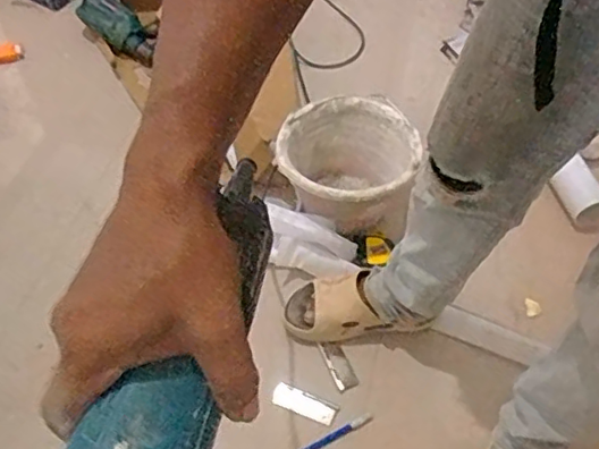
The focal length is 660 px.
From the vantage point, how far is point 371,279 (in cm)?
104.1

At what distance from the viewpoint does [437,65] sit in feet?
5.568

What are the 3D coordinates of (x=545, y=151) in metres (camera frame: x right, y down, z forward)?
(0.256, -0.077, 0.673)

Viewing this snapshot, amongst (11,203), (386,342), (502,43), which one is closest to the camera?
(502,43)

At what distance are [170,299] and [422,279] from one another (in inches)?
26.62

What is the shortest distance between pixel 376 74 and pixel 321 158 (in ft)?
1.685

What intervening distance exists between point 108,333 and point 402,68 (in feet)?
4.960

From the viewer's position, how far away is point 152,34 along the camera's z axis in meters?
1.481

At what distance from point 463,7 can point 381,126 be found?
0.747 m

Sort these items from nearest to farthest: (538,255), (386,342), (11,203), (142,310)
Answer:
1. (142,310)
2. (386,342)
3. (538,255)
4. (11,203)

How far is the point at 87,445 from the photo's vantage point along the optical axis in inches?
11.51

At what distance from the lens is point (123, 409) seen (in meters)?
0.300

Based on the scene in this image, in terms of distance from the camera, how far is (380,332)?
1068 millimetres

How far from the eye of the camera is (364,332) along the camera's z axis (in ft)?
3.482

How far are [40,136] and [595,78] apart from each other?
4.066 ft

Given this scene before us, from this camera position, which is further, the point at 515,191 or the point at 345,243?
the point at 345,243

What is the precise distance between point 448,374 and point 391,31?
3.315 feet

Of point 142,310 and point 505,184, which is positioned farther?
point 505,184

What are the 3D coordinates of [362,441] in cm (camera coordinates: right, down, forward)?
(9.5, 32.7, 98.3)

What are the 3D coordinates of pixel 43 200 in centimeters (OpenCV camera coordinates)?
(-54.9, -5.2, 145.1)

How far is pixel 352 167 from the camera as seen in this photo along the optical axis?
49.87 inches

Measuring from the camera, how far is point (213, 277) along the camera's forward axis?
0.306 m

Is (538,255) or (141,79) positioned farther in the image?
(141,79)
